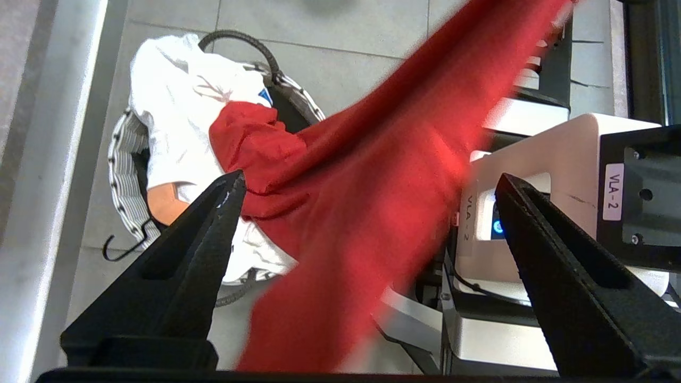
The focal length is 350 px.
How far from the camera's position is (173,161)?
569 millimetres

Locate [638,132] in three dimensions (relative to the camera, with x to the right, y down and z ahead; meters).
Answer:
(0.209, -0.044, 0.241)

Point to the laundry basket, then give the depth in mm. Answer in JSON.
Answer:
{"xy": [125, 176], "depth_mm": 583}

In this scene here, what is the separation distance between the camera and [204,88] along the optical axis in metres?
0.560

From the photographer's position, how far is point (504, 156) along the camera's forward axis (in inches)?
15.62

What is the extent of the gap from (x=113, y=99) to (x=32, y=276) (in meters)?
0.475

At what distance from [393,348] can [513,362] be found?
46.1 cm

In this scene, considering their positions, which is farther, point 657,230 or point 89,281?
point 89,281

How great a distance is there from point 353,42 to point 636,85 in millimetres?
890

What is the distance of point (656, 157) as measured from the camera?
0.239m

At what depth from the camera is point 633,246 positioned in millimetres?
230

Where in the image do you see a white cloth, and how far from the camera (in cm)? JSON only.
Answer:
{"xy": [165, 106], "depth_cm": 56.5}

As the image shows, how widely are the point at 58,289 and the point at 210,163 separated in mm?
521

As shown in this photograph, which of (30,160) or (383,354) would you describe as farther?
(383,354)

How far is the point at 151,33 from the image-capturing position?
971 millimetres

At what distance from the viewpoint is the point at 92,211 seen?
0.848m

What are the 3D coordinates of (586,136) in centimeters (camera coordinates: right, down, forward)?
(19.5, -4.6, 27.2)

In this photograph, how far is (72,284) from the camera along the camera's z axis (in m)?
0.812

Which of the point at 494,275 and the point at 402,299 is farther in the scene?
the point at 402,299
